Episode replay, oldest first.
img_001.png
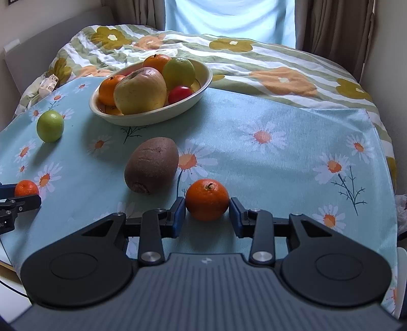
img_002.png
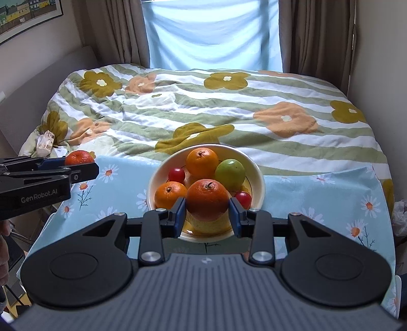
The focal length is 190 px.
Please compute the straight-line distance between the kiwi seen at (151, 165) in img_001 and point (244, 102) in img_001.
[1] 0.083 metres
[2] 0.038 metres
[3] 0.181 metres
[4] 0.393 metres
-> 3
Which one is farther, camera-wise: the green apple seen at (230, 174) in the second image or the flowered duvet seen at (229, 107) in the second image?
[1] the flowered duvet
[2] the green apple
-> 1
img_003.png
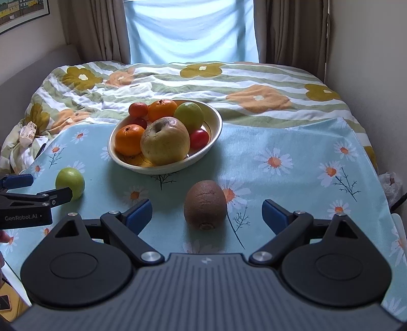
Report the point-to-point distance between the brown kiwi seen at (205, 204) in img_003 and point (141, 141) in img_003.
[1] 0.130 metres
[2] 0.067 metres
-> 1
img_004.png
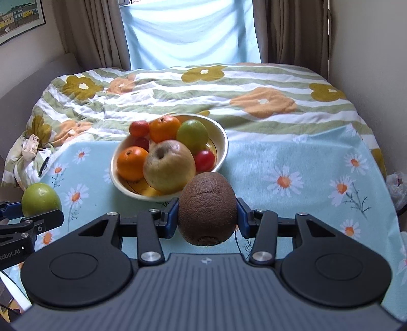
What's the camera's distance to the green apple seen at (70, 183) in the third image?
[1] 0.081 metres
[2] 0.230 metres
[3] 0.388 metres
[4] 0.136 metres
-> 2
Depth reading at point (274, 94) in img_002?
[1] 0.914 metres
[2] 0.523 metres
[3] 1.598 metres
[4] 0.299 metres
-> 1
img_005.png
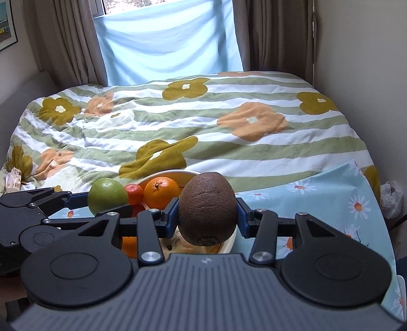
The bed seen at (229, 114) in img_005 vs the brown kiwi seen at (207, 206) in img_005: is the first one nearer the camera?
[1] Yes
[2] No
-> 2
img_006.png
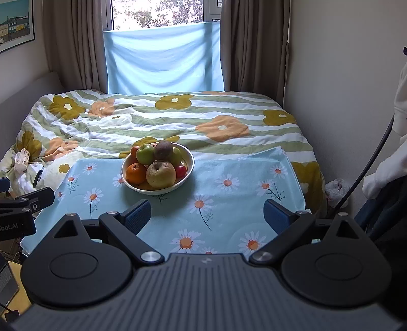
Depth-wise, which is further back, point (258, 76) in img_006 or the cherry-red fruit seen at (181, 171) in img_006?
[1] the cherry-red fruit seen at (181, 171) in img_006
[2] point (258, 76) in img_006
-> 2
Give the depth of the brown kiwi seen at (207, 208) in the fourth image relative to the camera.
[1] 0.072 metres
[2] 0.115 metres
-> 2
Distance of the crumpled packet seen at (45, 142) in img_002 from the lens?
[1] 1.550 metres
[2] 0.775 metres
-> 2
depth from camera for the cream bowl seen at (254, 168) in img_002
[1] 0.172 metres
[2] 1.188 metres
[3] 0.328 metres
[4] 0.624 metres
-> 3
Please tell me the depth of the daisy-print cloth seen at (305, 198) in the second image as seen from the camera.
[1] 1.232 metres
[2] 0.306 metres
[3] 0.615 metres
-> 2
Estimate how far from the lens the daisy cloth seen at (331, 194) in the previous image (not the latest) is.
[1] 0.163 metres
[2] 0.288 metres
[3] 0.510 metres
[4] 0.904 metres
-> 2
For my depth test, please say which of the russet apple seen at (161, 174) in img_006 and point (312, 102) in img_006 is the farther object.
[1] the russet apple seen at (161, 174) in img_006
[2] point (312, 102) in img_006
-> 2
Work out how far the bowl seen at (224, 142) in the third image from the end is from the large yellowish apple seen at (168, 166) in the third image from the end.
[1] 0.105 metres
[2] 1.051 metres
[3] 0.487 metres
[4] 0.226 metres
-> 1
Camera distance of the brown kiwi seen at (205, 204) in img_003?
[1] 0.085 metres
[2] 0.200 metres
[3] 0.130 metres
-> 2
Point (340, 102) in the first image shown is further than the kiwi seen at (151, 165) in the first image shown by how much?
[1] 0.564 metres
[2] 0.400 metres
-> 2
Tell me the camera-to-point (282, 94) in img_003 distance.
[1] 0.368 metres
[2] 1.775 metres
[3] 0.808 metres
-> 3
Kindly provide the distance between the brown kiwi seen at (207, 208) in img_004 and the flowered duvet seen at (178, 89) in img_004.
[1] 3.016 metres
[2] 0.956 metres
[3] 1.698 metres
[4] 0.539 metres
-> 2
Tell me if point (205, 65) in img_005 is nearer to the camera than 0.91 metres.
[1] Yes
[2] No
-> 2
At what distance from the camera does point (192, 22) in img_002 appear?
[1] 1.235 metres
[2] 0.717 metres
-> 1
